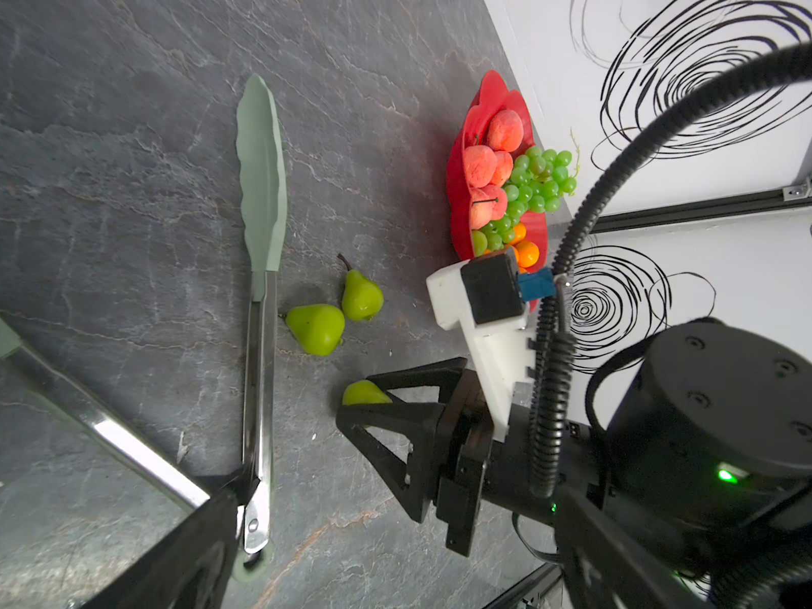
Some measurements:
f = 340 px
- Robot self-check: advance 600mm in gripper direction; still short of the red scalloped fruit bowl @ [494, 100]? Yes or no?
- no
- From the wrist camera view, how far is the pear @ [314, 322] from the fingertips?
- 12.5cm
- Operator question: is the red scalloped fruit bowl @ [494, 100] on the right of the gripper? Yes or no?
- yes
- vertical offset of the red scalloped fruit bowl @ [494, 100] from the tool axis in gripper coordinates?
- up by 11.0cm
